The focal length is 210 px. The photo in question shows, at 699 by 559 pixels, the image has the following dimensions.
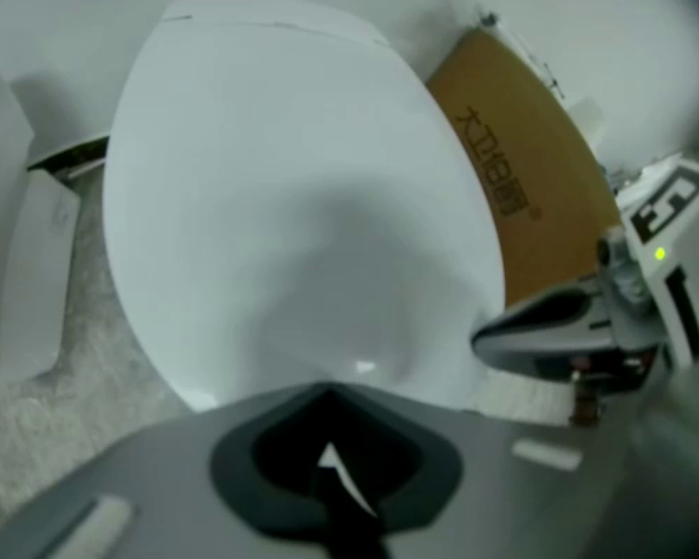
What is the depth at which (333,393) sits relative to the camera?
10.2 centimetres

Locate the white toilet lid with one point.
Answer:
[298,187]

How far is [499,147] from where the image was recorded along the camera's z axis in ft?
1.443

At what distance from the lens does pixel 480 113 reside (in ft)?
1.484

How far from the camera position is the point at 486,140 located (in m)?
0.467

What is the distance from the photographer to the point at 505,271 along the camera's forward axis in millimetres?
500

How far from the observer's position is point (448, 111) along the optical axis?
0.536 meters
